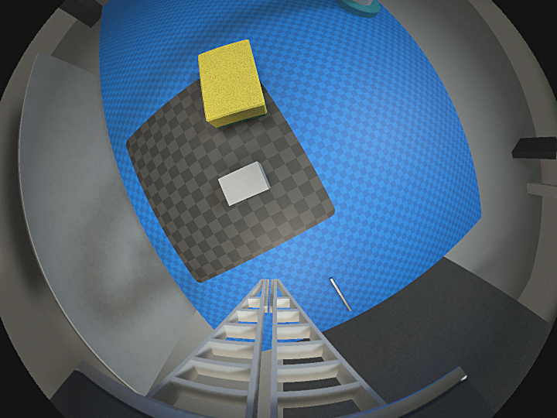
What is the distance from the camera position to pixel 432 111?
21.8 centimetres

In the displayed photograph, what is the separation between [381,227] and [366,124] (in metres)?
0.15

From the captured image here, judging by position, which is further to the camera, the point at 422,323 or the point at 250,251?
the point at 422,323

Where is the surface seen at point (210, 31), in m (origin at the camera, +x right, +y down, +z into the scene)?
(-0.118, -0.310, 0.203)

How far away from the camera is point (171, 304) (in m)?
0.53

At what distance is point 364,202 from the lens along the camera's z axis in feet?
0.81

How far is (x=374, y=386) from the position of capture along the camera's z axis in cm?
24.5

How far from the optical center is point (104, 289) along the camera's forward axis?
1.036 feet

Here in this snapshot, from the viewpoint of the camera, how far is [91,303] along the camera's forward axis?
9.91 inches

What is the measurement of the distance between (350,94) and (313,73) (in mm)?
61

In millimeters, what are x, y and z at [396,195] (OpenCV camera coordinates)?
(181, -21, 245)

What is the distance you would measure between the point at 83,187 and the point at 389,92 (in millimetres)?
824

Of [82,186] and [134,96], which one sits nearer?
[134,96]

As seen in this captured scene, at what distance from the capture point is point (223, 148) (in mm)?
238

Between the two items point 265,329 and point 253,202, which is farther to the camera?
point 265,329

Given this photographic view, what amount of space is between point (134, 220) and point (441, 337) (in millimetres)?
1029

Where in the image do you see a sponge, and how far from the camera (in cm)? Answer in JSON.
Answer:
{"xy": [230, 85], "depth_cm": 18.6}

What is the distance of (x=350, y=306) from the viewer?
0.28 meters

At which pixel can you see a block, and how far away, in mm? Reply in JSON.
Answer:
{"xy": [244, 183], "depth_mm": 209}
